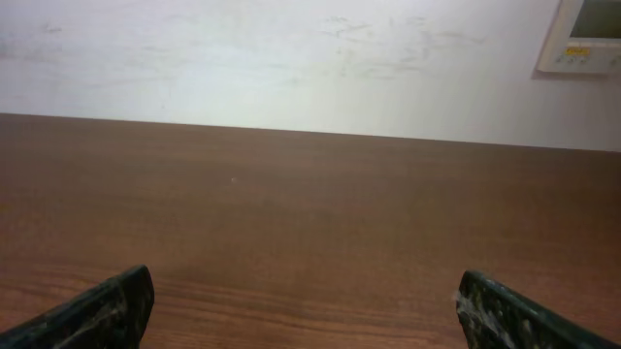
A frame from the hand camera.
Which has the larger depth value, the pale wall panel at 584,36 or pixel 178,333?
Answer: My answer is the pale wall panel at 584,36.
